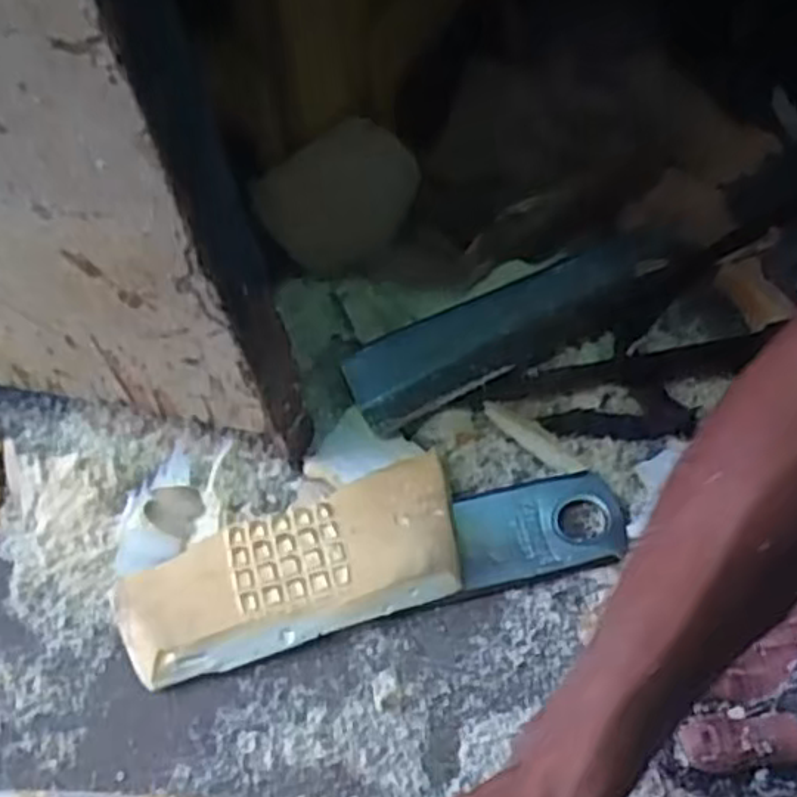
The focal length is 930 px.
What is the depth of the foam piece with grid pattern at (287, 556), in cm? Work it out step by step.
Endpoints: (119, 631), (452, 520)
Real size ≈ 24.0 cm
Apparent size = sqrt((452 - 119)^2 + (631 - 520)^2) = 351 px
Distance from the camera = focal length * real size / apparent size = 930 * 24.0 / 351 = 63.6 cm
